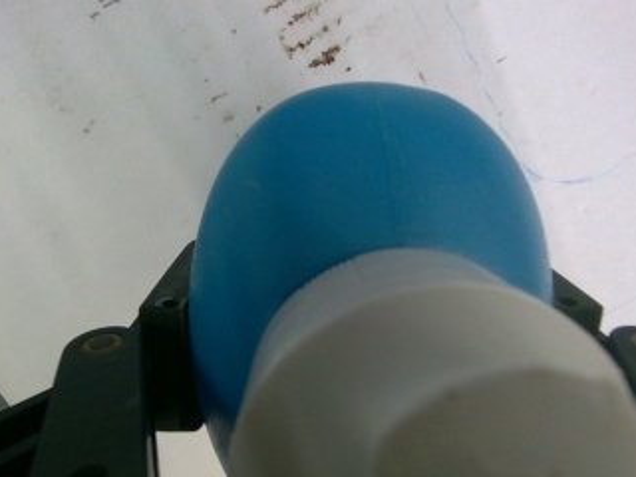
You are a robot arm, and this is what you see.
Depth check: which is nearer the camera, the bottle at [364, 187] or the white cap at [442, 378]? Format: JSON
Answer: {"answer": "white cap"}
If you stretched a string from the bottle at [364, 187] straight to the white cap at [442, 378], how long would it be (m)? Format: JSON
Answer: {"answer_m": 0.043}
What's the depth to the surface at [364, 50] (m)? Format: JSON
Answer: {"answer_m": 0.204}
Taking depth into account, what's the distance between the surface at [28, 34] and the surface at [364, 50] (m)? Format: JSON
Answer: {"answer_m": 0.157}
